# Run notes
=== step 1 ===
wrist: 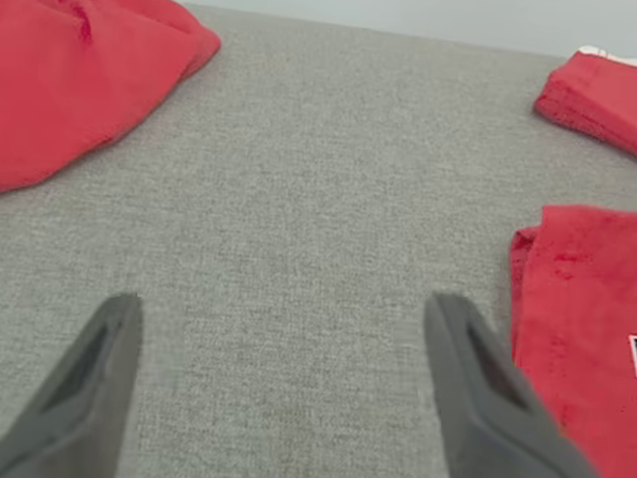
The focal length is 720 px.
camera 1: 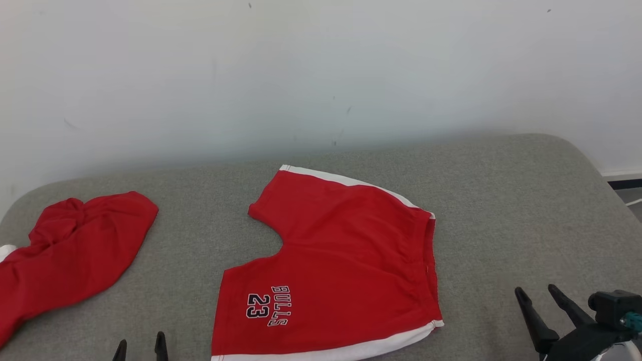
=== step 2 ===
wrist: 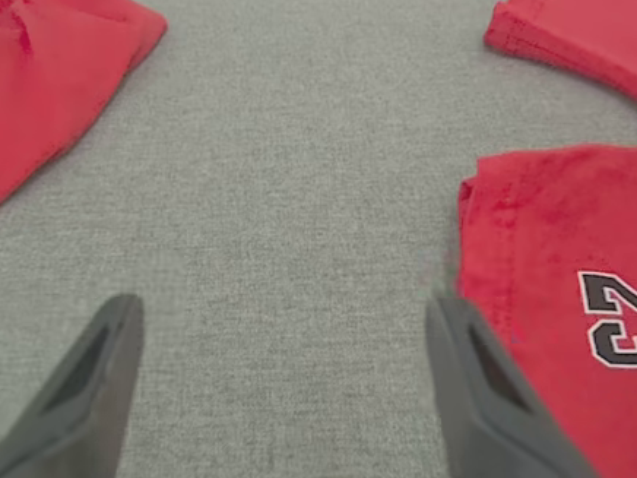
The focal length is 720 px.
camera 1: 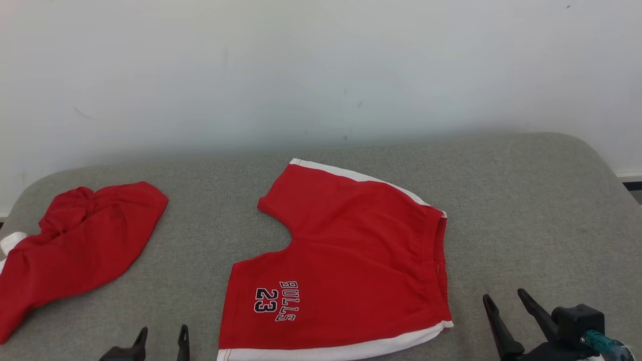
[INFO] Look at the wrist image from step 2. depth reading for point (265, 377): 8 inches
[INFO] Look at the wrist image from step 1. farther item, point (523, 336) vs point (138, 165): Point (138, 165)
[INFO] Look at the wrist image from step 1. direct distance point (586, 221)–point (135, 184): 6 inches
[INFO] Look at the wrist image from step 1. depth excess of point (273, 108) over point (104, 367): 9 inches
